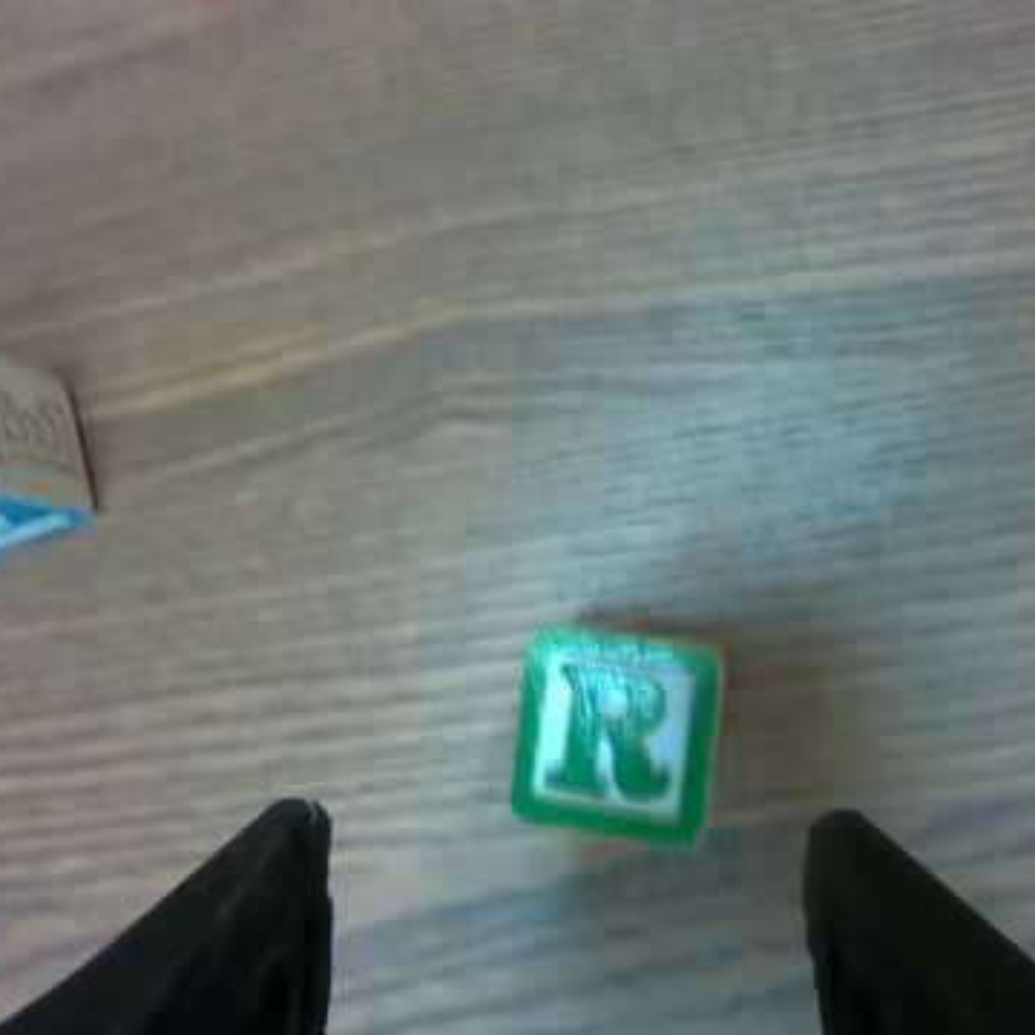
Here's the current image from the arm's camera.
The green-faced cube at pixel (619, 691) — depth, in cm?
Around 14.0 cm.

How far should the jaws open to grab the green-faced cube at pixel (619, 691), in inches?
It's about 1.2 in across.

